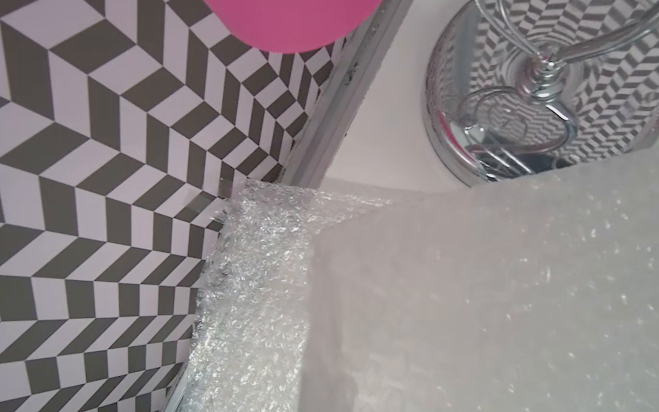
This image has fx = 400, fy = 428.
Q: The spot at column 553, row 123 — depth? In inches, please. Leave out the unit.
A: 11.0
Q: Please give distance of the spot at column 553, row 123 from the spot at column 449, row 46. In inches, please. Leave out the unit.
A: 3.3
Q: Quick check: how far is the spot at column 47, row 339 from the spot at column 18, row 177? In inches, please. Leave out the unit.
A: 4.5
